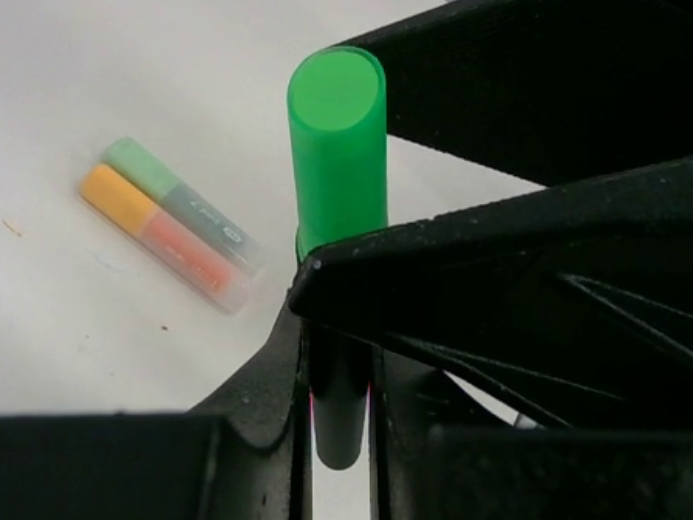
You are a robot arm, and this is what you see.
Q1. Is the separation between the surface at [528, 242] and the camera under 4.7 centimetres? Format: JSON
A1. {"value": false}

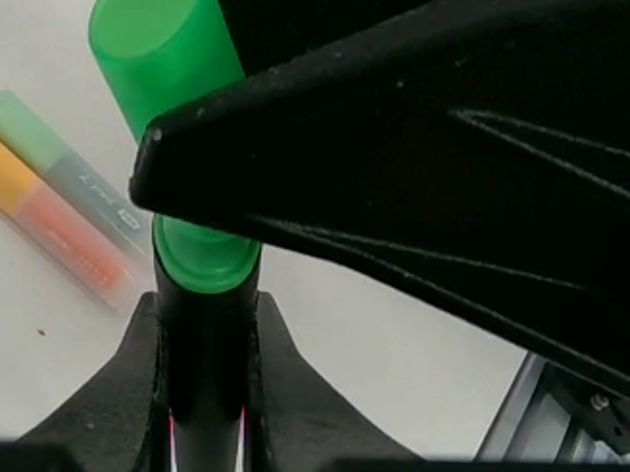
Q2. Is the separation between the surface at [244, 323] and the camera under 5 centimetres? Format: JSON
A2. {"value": false}

